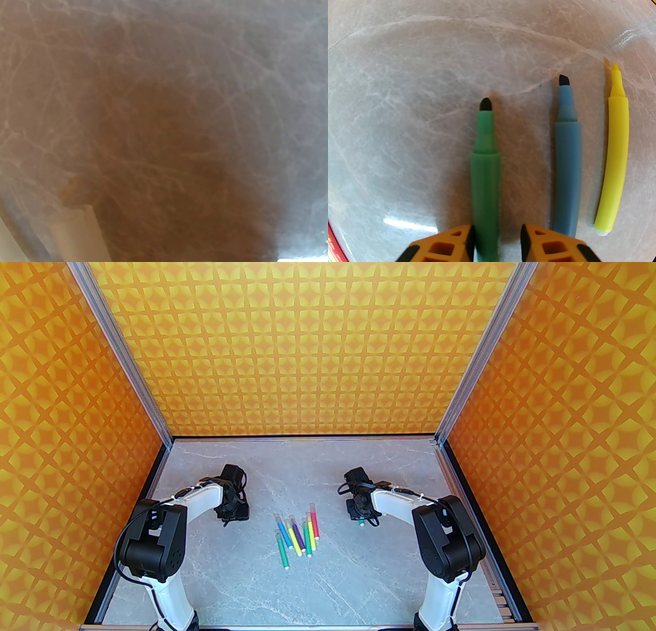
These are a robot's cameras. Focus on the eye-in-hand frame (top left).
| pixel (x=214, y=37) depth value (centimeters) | 7.6 |
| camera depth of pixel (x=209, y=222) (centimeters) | 8.3 |
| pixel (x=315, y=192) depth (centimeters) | 7.9 |
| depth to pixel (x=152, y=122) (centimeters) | 8.0 |
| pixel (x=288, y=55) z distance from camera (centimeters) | 7.4 |
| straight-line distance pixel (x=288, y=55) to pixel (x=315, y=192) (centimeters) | 4.4 |
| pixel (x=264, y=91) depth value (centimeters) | 7.6 |
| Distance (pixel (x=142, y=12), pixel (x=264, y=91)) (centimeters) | 4.2 |
